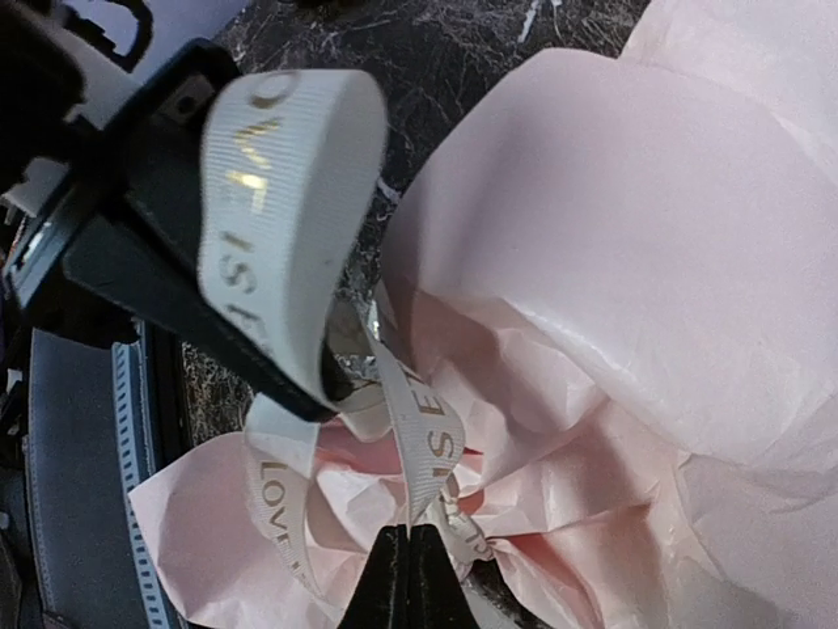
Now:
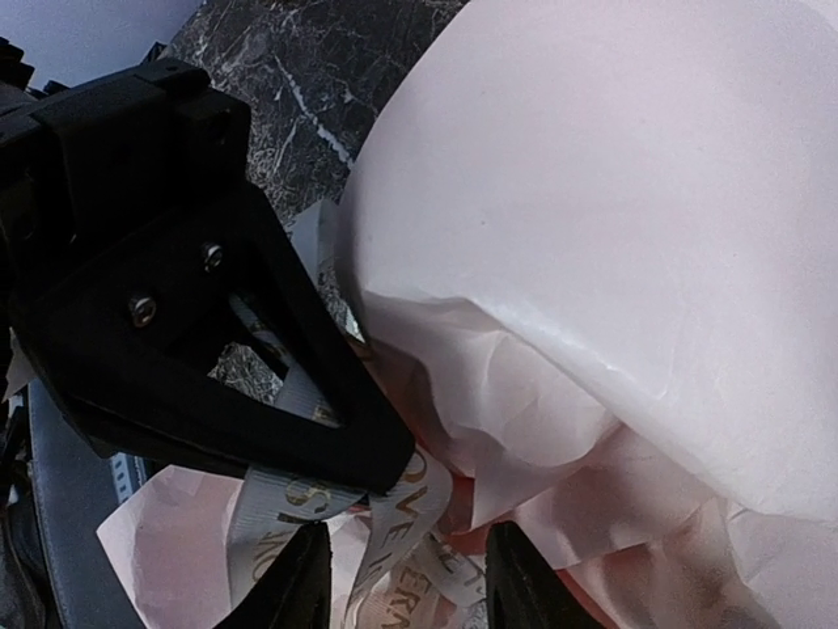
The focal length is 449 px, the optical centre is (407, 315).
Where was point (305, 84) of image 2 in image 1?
hidden
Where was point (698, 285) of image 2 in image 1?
[655, 295]
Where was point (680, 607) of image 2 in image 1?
[644, 564]
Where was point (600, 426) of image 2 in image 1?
[584, 403]
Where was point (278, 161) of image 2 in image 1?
hidden
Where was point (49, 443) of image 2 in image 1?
[47, 419]
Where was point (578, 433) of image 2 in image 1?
[567, 407]
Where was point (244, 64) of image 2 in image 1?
hidden
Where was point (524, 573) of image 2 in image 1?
on the gripper
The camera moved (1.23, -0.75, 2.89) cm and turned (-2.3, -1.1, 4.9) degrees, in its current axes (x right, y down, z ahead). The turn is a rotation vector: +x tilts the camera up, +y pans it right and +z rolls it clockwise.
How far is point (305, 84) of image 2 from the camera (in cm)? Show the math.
In image 1: hidden, so can't triangulate
Depth by eye ≈ 26.1 cm
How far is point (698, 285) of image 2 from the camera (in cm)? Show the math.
In image 1: (655, 295)
Lens distortion: too large to triangulate
Depth by eye ≈ 5.0 cm
